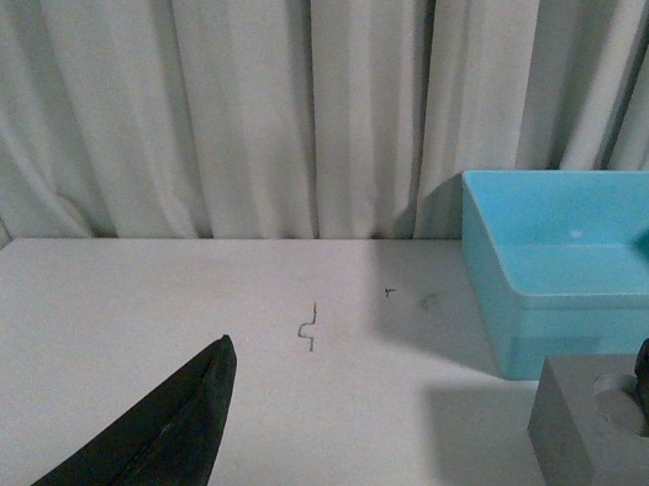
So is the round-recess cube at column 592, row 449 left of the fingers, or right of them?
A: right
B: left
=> A
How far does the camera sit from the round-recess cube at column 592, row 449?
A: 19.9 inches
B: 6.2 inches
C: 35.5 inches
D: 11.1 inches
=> D
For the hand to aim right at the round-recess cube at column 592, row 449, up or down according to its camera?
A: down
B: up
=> A
